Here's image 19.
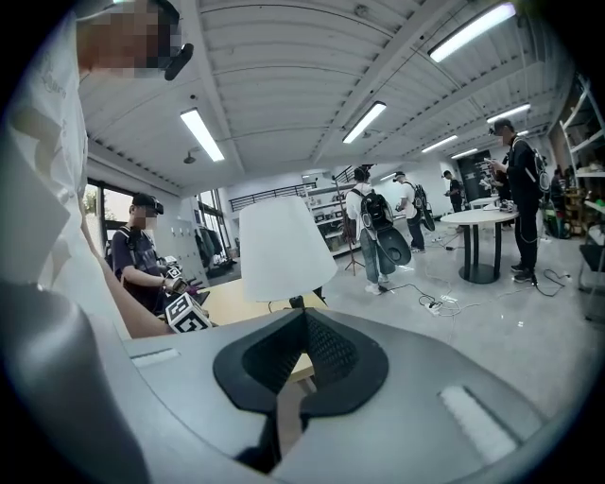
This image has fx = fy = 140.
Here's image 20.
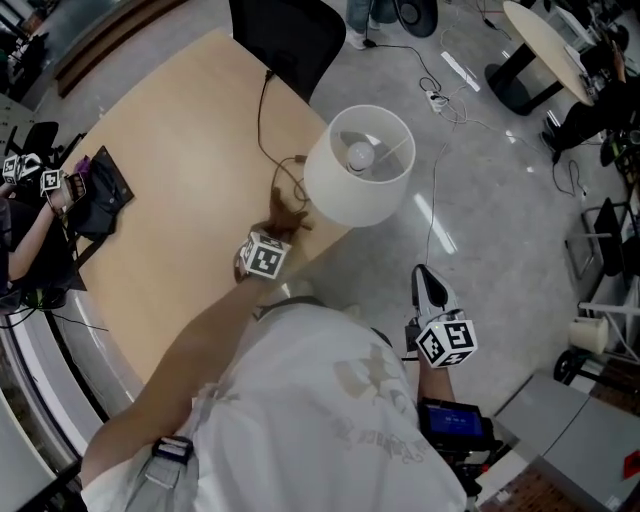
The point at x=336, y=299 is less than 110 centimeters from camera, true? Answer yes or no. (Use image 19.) No.
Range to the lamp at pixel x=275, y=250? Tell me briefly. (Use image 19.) 22.9 centimeters, roughly.
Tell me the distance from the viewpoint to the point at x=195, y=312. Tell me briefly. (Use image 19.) Its depth is about 21.8 centimeters.
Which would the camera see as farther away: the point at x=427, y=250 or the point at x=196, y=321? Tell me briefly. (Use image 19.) The point at x=427, y=250 is more distant.
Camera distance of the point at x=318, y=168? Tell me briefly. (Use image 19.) Approximately 383.8 centimeters.
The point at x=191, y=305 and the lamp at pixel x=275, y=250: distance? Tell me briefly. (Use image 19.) Looks like 20.1 centimeters.
